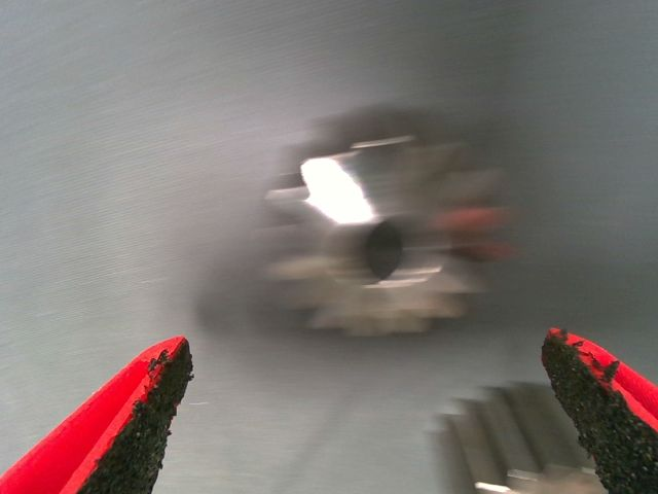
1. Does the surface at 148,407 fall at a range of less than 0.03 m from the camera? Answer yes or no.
No.
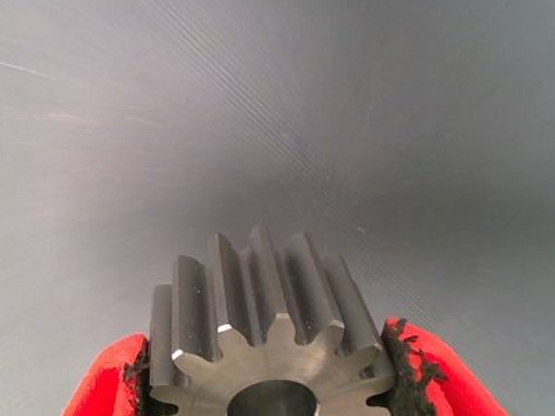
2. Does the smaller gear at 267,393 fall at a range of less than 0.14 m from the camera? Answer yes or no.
Yes.
